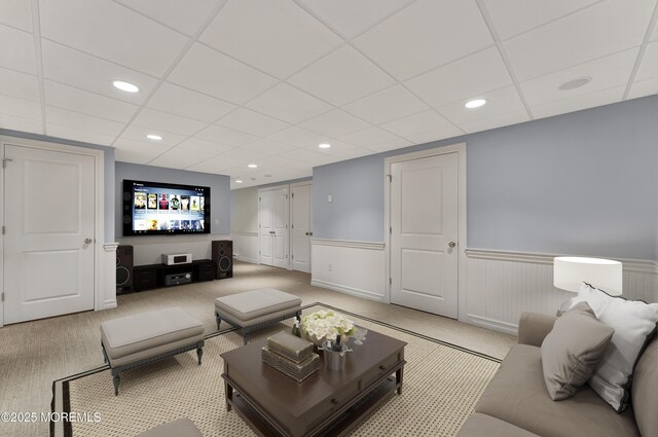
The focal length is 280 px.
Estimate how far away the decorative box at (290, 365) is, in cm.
174.6
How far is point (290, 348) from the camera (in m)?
1.789
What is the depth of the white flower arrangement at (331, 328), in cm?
183.4
